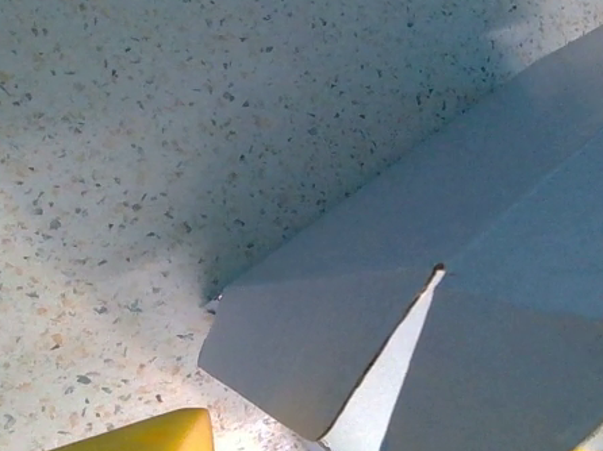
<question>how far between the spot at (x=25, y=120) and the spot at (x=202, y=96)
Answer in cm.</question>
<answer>6.5 centimetres</answer>
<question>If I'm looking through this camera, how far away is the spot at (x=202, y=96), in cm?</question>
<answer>21.4 centimetres</answer>
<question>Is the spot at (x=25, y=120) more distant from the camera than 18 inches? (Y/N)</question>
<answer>N</answer>
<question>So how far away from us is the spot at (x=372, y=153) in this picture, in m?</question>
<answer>0.250 metres</answer>
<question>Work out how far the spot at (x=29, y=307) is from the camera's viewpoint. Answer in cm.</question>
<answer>18.7 centimetres</answer>
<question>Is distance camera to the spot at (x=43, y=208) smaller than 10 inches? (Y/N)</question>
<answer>Y</answer>
